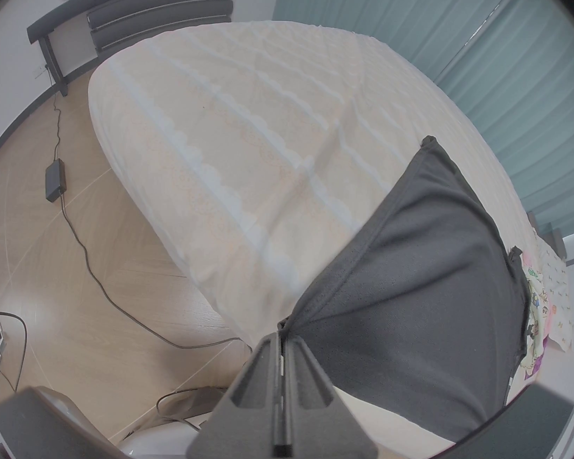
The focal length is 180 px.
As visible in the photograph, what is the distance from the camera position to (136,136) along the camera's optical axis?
0.478 ft

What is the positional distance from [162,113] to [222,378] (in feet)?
1.982

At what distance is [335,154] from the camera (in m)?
0.189

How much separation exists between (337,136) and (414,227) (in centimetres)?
13.5

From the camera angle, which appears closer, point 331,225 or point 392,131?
point 331,225

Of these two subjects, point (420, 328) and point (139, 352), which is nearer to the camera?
point (420, 328)

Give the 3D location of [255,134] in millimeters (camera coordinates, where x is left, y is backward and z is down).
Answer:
(31, -172, -97)

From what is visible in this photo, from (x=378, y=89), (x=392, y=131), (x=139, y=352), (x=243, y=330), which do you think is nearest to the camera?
(x=243, y=330)

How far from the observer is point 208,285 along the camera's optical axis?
5.27 inches

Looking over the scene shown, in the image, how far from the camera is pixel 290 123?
190 millimetres

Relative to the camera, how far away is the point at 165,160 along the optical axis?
0.143 meters

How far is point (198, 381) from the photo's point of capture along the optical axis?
1.247ft

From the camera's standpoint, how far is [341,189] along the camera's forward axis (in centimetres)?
17.4

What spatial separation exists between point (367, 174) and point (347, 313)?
0.488 ft

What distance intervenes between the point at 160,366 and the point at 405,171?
2.355 ft

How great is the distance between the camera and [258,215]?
5.60 inches

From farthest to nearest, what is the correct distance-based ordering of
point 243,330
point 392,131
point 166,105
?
point 392,131 → point 166,105 → point 243,330

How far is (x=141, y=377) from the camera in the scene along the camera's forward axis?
334mm

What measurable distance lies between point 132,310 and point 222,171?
1.807 feet

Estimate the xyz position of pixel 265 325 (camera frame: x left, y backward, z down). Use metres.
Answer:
(0.016, -0.125, 0.072)

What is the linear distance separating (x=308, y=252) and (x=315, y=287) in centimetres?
2.8

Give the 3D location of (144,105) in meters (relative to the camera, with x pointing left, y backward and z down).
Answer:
(0.162, -0.154, -0.148)
